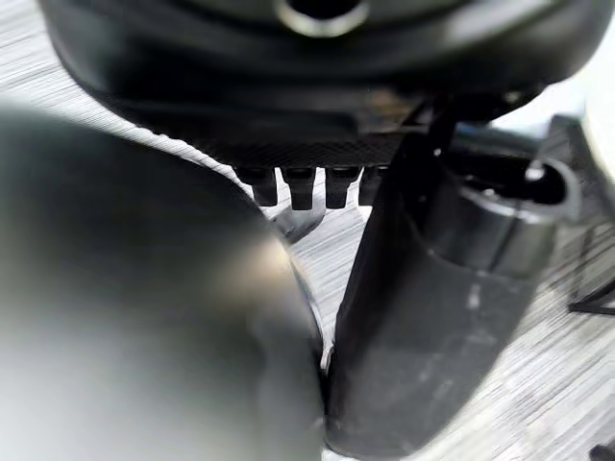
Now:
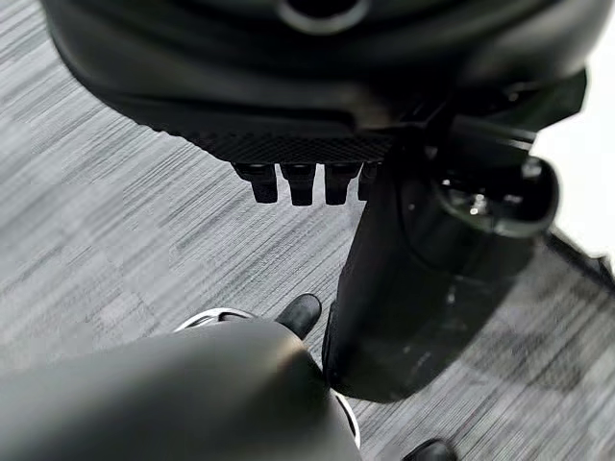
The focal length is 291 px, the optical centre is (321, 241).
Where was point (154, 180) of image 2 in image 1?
hidden
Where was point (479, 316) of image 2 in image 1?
on the gripper
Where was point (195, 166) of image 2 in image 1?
hidden
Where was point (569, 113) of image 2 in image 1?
on the gripper
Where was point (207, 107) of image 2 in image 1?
on the gripper
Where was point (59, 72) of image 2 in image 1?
out of view
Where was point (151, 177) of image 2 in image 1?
hidden
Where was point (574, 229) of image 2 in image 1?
[600, 126]
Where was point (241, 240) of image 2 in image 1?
hidden
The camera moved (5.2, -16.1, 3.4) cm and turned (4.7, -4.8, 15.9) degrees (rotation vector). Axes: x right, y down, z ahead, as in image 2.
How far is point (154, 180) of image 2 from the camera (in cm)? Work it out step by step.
Same point in image 1: hidden, so can't triangulate
Depth ≈ 66.9 cm
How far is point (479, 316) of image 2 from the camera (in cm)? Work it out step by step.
Same point in image 1: it moves with the camera, so can't triangulate
Depth ≈ 5.4 cm
